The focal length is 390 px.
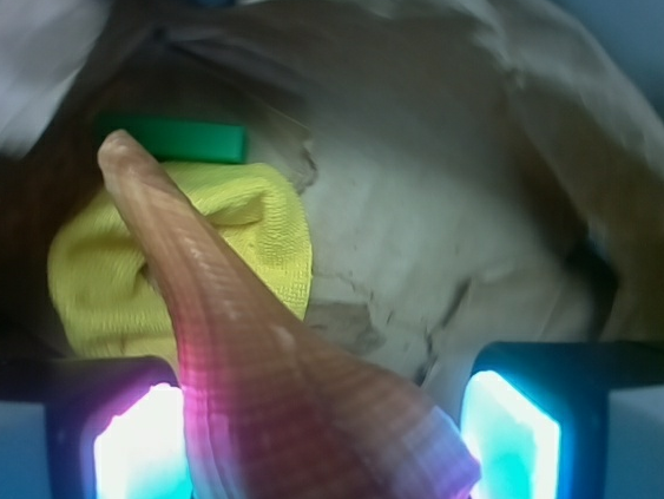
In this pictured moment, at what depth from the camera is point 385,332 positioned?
20.2 centimetres

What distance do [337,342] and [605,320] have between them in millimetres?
141

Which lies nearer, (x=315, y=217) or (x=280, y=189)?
(x=280, y=189)

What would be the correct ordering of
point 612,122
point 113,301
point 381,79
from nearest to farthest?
point 612,122, point 113,301, point 381,79

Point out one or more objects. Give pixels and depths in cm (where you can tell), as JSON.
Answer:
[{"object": "yellow cloth", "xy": [105, 275], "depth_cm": 14.6}, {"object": "shell", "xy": [256, 358]}, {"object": "green block", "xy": [176, 139], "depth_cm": 15.8}]

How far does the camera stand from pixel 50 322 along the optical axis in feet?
0.56

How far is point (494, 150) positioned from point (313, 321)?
123 mm

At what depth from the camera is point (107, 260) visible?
0.15 meters

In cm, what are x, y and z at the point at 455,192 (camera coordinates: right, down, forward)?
(6.5, -2.9, 20.5)

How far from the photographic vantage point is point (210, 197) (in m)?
0.14

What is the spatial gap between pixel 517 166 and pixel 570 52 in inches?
3.84

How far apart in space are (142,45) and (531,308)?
23.8 centimetres

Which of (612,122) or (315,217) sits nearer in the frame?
(612,122)

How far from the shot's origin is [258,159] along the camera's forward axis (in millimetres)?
190

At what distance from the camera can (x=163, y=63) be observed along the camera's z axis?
180 mm

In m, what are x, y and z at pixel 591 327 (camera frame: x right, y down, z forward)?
(0.138, 0.041, 0.205)

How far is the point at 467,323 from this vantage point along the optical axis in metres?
0.21

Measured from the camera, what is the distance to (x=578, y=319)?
0.679ft
